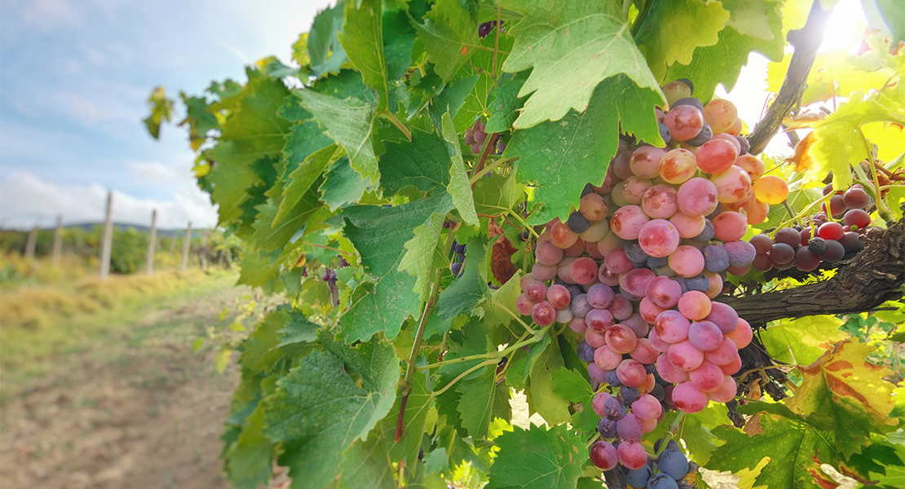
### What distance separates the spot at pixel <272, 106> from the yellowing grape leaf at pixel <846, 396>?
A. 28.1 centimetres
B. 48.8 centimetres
B. 48.8 centimetres

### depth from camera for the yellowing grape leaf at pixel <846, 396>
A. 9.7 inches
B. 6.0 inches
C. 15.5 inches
C. 15.5 inches

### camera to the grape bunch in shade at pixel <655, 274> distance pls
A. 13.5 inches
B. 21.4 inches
A. 13.5 inches

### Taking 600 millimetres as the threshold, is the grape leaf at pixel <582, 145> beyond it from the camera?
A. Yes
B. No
B. No

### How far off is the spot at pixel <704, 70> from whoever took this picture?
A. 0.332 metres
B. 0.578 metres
A. 0.332 metres

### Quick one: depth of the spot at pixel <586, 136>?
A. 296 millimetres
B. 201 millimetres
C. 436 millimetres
A. 296 millimetres

